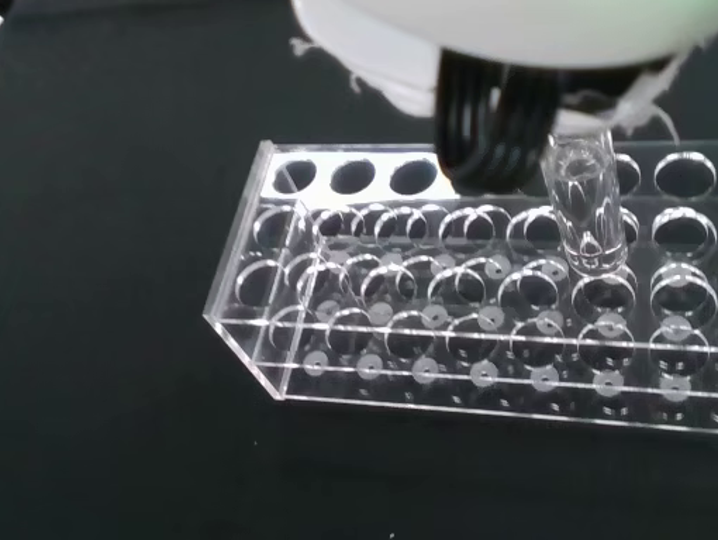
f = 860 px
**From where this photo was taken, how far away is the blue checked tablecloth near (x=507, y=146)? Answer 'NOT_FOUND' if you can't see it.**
NOT_FOUND

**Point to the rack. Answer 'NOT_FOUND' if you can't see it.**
(x=530, y=319)

